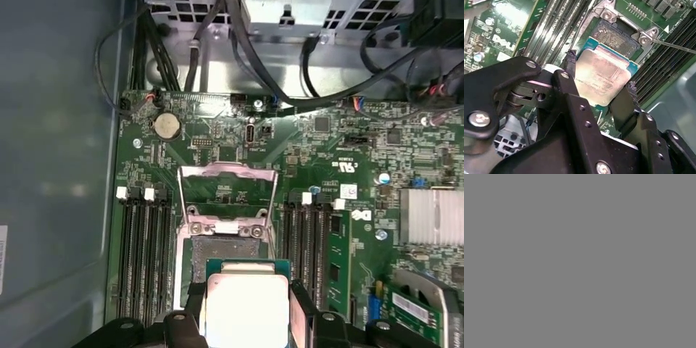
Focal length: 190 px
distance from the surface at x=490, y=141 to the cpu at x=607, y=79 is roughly 101 mm
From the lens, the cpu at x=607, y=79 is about 145 mm away.
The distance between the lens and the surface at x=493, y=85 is 77 mm.
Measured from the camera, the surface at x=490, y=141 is 61 mm away.
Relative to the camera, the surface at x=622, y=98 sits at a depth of 146 mm.
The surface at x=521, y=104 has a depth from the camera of 103 mm.
